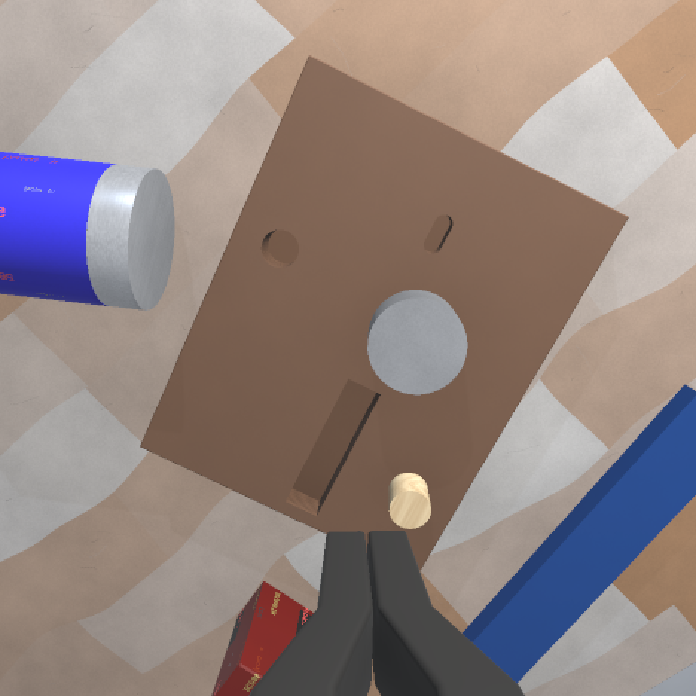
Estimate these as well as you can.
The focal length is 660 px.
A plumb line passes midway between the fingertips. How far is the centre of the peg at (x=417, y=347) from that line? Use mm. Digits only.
29
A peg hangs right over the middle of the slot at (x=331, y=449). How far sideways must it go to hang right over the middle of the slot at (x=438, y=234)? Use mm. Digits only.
99
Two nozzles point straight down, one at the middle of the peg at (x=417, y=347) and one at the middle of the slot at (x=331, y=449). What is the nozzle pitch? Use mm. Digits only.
60
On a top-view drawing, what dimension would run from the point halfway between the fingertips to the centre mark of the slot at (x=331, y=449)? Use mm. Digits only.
31
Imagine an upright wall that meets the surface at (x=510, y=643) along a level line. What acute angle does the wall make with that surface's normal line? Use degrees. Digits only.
0
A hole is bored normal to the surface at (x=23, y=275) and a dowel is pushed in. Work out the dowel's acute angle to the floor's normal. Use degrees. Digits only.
35
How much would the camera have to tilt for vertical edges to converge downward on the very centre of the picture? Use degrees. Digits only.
13
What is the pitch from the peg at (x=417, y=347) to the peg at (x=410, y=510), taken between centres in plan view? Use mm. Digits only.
68
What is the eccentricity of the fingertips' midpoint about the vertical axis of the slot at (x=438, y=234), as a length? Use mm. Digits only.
69
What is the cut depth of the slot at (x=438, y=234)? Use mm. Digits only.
10
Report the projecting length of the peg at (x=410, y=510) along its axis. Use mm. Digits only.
18
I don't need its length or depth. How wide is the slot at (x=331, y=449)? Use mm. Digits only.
15
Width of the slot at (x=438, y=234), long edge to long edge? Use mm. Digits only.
7
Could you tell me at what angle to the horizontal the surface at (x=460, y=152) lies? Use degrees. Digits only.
0
